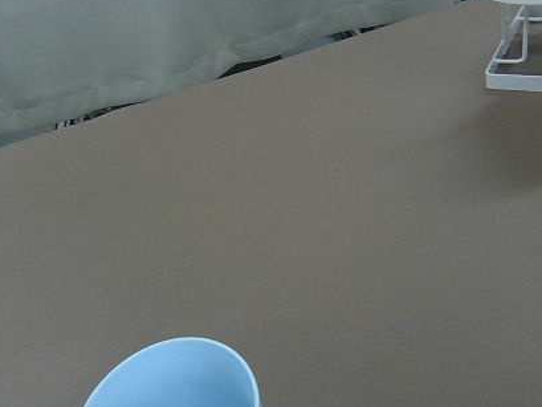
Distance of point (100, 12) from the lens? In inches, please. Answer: Around 43.5 inches.
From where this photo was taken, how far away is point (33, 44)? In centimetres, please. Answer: Somewhere near 111.9 centimetres.
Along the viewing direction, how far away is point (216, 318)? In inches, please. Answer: Looks like 15.2 inches.
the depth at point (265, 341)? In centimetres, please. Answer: I'd say 36.2 centimetres.
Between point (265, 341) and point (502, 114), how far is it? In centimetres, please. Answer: About 25.8 centimetres, straight-line.
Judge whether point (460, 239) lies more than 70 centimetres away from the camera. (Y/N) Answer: N
